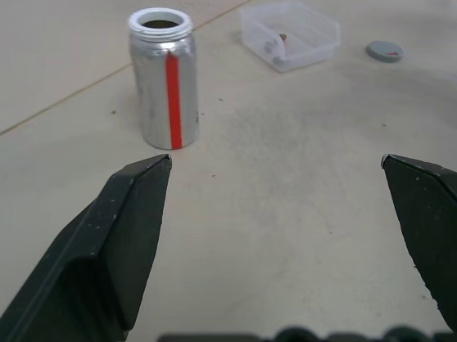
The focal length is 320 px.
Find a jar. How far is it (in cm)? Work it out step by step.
Pixel: (165, 77)
Edge pixels: (159, 7), (170, 149)
Size in pixels = √((170 - 159)² + (149 - 7)²) = 142 px
Real size ≈ 11.6 cm
Depth = focal length × real size / size in pixels = 320 × 11.6 / 142 = 26.1 cm
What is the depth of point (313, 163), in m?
0.294
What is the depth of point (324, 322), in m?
0.194
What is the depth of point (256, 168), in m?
0.285
